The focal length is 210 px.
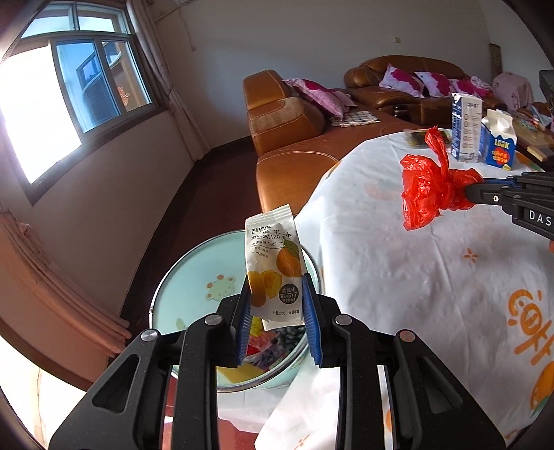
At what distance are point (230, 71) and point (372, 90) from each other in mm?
1585

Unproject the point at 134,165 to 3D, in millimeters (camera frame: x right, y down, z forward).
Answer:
(-1071, -464, 1295)

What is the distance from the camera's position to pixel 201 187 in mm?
2041

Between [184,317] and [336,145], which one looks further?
[336,145]

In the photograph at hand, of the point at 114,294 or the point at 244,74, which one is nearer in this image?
the point at 114,294

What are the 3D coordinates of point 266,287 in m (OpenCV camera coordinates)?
(-0.006, 0.033, 0.114)

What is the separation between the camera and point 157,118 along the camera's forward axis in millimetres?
1648

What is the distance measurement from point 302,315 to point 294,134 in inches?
44.85

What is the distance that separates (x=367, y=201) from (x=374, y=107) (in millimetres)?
1791

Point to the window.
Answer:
[87,87]

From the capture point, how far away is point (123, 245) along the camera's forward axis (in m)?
1.069

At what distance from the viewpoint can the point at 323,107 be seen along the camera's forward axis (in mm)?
1282

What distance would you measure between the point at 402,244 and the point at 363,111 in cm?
154.7

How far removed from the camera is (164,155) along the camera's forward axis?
68.04 inches

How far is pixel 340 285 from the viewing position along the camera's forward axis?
17.8cm

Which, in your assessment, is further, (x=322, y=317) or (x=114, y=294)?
(x=114, y=294)

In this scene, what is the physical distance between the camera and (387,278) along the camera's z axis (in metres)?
0.169

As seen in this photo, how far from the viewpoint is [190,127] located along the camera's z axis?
6.859 feet
